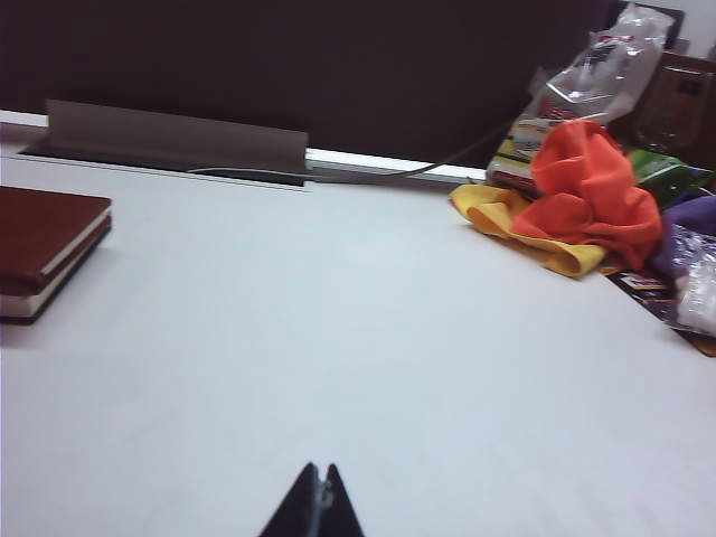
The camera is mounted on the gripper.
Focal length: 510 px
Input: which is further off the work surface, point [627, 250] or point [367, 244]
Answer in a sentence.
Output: It's point [627, 250].
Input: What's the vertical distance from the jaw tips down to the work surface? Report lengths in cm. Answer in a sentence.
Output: The drop is 16 cm.
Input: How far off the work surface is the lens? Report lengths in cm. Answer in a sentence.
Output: It's 24 cm up.
